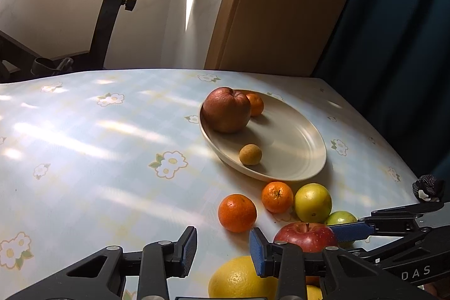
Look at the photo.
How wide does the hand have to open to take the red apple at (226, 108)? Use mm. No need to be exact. About 61 millimetres, judging by the image.
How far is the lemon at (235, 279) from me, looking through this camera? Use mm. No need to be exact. Depth: 146 millimetres.
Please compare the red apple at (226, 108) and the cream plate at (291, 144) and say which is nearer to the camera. The red apple is nearer the lens.
